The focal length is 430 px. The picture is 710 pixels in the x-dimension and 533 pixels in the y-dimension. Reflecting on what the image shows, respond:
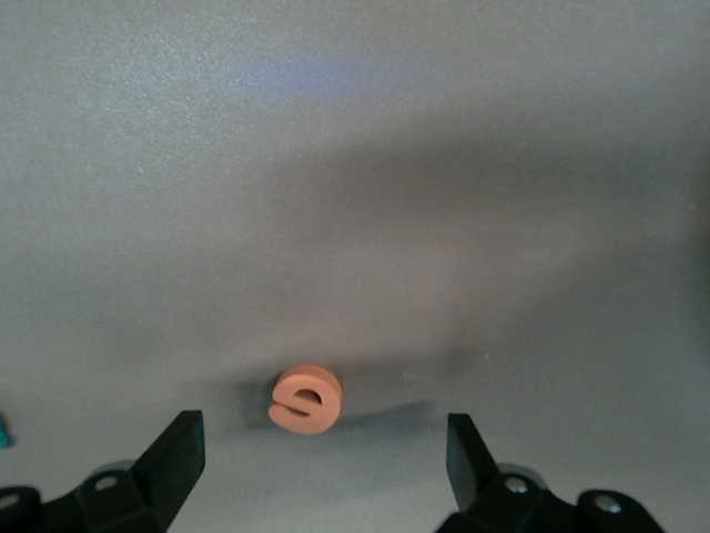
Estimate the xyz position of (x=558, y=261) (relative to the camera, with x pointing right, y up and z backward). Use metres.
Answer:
(0.066, 0.002, -0.141)

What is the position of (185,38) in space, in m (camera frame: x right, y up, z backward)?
(-0.051, 0.068, -0.126)

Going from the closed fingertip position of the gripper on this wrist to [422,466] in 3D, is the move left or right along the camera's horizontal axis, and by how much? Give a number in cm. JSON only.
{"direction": "right", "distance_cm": 3.6}

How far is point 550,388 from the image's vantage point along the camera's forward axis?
0.16 m

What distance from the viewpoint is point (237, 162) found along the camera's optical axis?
13.7 cm

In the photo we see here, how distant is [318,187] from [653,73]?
0.10 metres

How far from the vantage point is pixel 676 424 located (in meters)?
0.16

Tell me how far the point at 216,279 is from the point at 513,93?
112 mm

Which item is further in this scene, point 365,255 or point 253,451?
point 253,451

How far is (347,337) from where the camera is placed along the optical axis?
15.4 cm

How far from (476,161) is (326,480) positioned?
13.6 cm

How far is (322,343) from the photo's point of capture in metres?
0.15

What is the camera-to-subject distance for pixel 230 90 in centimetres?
13.0

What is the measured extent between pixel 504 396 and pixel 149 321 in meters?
0.13

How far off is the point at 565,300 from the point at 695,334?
47 millimetres

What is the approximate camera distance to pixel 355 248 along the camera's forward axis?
5.64 inches

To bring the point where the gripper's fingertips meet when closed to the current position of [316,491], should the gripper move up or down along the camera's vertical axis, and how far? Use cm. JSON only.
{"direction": "down", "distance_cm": 3.2}

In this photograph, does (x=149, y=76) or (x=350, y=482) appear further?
(x=350, y=482)

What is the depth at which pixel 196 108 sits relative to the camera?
0.13 metres

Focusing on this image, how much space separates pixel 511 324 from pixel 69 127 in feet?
0.53

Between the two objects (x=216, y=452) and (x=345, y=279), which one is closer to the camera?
(x=345, y=279)

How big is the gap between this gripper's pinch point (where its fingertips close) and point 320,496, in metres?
0.04

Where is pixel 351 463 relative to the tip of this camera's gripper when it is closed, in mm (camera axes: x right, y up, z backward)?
(8, -18, -7)

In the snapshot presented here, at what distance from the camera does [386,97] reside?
128mm

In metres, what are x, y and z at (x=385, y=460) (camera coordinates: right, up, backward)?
(0.011, -0.076, -0.170)
